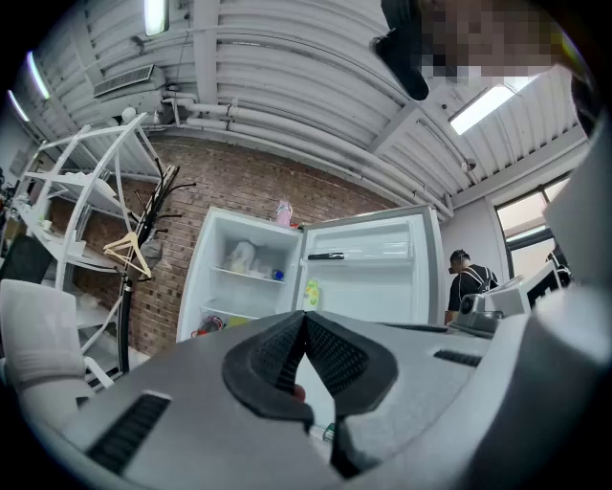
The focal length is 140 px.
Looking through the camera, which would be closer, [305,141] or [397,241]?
[397,241]

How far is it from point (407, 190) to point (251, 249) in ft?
7.442

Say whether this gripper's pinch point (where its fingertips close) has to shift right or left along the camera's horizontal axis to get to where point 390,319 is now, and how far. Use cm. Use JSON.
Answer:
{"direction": "right", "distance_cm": 21.6}

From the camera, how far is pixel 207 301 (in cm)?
68.5

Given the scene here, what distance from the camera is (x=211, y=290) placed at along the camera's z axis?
0.748 m

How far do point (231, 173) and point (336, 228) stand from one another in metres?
1.351

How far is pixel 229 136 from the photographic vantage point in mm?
1352

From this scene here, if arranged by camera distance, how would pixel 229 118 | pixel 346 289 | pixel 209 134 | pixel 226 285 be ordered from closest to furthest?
pixel 346 289 → pixel 226 285 → pixel 229 118 → pixel 209 134

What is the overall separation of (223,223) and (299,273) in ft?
1.510

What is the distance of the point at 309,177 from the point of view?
1.627 m

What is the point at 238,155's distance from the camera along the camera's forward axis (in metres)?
1.403

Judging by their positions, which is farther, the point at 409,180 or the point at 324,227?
the point at 409,180

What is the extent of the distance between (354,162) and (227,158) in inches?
57.42

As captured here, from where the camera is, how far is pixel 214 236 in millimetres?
659

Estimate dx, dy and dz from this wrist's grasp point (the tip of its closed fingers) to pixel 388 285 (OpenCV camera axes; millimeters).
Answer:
(224, 65, 257)

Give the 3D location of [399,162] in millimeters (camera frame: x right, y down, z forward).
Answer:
(1289, -1134, 1645)

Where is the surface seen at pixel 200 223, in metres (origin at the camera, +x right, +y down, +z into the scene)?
(-0.933, -0.179, 1.100)

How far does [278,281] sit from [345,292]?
442 mm

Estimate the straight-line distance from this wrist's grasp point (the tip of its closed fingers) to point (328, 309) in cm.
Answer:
38.2

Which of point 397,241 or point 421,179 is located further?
point 421,179

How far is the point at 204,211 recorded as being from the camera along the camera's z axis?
1134mm

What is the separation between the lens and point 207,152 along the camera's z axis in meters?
1.290

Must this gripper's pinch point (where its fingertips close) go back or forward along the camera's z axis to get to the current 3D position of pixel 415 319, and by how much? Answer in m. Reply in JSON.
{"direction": "forward", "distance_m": 0.171}

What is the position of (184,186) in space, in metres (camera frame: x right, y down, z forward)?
(-0.803, -0.380, 0.744)

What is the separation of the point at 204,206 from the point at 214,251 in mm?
740

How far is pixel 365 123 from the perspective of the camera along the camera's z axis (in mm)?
1300

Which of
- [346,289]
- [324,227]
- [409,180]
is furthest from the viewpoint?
[409,180]
